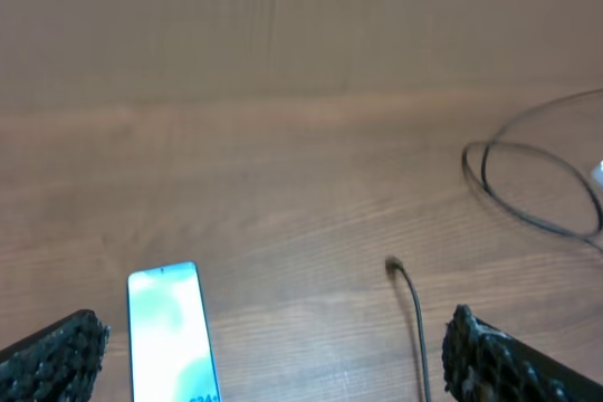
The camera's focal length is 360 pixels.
[request] How far must the jaws travel forward to reach the level of the phone @ column 174, row 377 (centimetres)?
[reply] 15.6
[request] Up or down in my own frame, to aim at the phone @ column 174, row 377?
[reply] down
[request] Could you tell me how far to the left or right the phone @ column 174, row 377 is from the fingers (centimetres)? Positive means right.
[reply] -9.6
